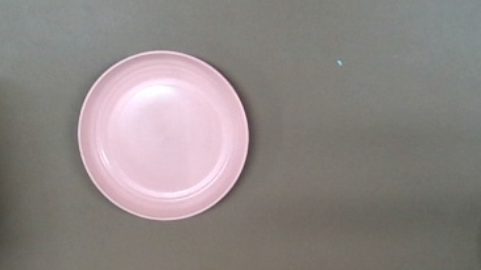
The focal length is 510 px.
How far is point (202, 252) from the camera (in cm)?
64.7
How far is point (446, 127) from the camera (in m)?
0.598
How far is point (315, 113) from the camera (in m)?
0.602
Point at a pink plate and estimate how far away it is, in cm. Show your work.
Position in the image: (162, 120)
Edge pixels: (79, 135), (248, 135)
Apparent span = 248 − 79 = 169 px
Real span ≈ 19.9 cm
Distance from the camera = focal length × real span / apparent span = 510 × 19.9 / 169 = 60.1 cm
